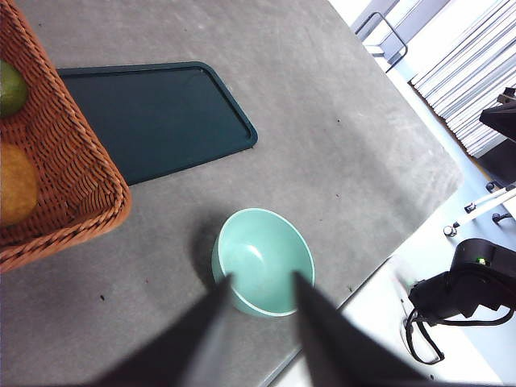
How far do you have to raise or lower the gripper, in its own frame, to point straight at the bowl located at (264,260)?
Shift 15.7 centimeters down.

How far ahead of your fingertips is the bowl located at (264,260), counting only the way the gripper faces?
27.9 centimeters ahead.

